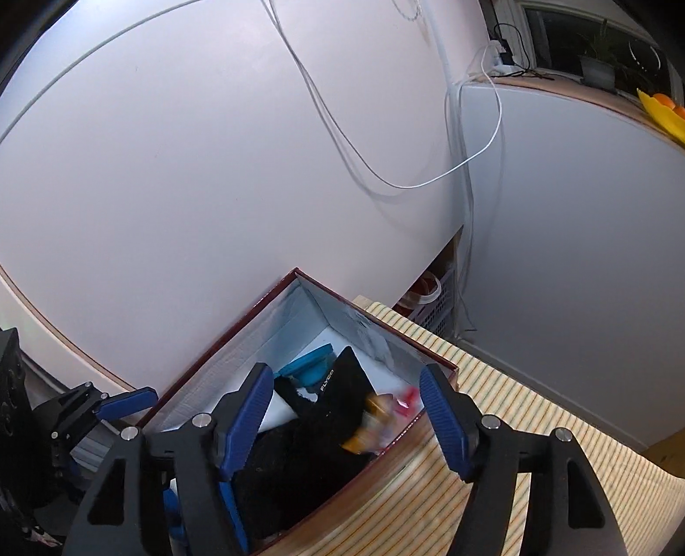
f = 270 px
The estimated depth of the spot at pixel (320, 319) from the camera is 0.32 m.
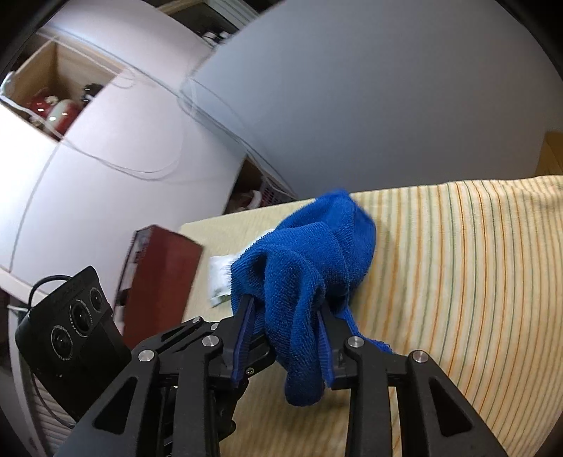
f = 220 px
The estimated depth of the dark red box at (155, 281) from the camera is 0.29 m.
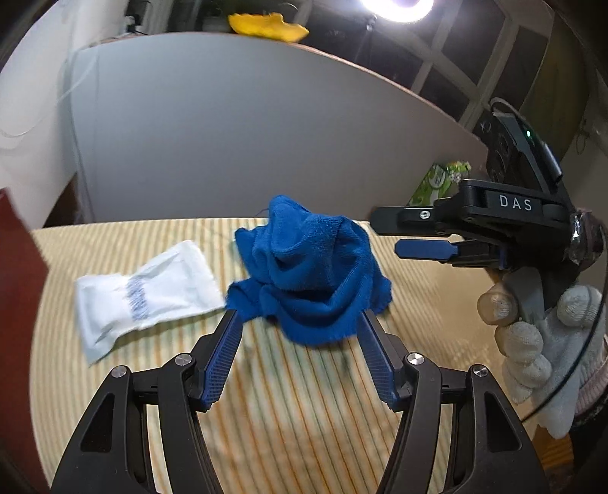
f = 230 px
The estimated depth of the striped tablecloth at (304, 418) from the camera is 0.13 m.
